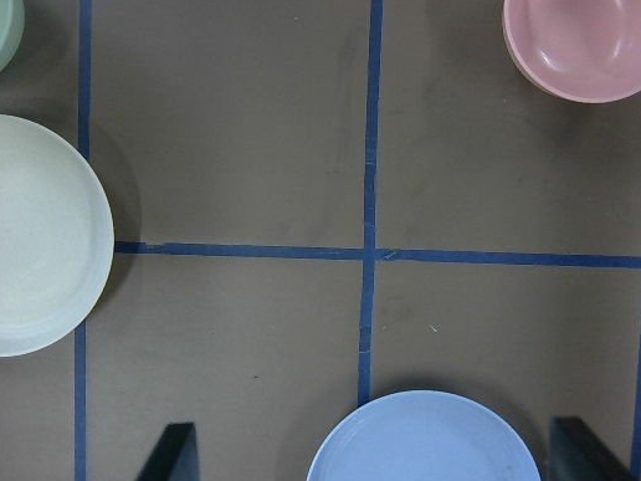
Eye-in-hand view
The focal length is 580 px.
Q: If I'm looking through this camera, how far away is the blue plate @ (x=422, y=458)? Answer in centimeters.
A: Looks like 50.5 cm.
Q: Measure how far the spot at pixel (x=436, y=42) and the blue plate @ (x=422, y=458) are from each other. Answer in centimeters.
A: Best guess: 35.5 cm.
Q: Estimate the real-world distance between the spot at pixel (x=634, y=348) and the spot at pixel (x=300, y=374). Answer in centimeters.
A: Approximately 28.8 cm.
